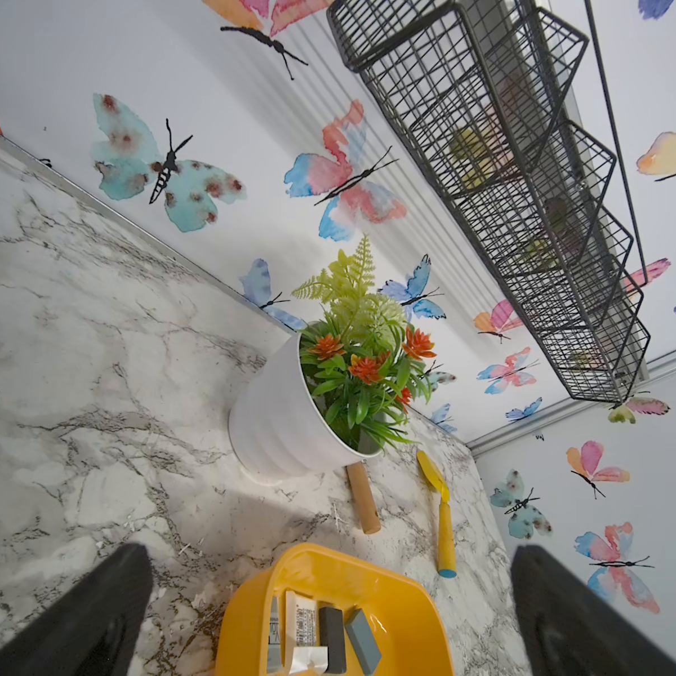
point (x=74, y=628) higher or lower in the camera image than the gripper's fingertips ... lower
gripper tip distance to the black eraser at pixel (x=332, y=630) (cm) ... 30
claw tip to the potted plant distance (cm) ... 20
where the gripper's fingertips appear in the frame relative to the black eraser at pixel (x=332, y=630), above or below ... above
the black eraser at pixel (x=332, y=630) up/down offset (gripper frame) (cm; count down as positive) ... 27
